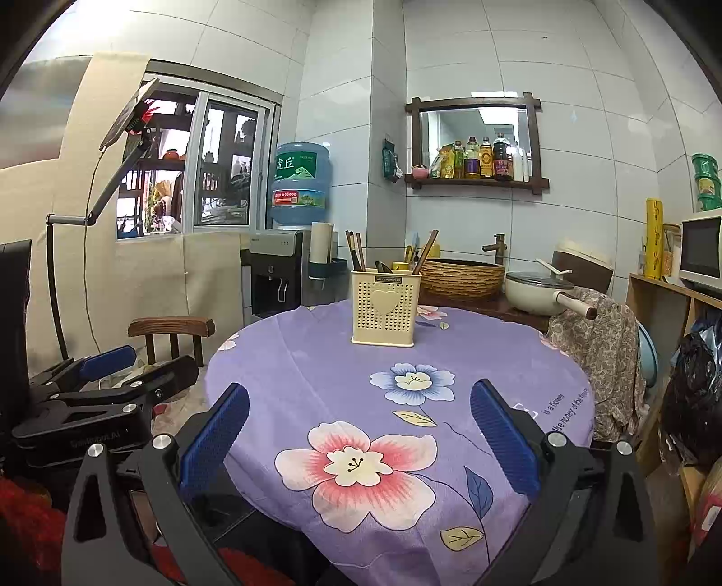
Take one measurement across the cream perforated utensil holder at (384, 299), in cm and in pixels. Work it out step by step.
Real size ≈ 13.1 cm
Edges: (353, 305), (416, 309)
Apparent size = √((416 - 353)² + (309 - 305)²) = 63 px
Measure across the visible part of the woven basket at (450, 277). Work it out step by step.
Real size ≈ 14.3 cm
Edges: (460, 297), (464, 260)
Apparent size = √((464 - 460)² + (297 - 260)²) = 37 px
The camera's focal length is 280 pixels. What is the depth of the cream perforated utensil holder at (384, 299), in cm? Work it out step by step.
Depth = focal length × real size / apparent size = 280 × 13.1 / 63 = 58.2 cm
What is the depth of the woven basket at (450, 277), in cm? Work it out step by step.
Depth = focal length × real size / apparent size = 280 × 14.3 / 37 = 108.2 cm
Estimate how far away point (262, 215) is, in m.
1.334
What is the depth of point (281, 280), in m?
1.177
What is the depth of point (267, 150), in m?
1.245
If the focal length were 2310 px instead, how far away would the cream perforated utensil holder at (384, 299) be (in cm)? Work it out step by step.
Depth = focal length × real size / apparent size = 2310 × 13.1 / 63 = 480.3 cm
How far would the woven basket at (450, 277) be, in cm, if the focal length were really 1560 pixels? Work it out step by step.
Depth = focal length × real size / apparent size = 1560 × 14.3 / 37 = 602.9 cm
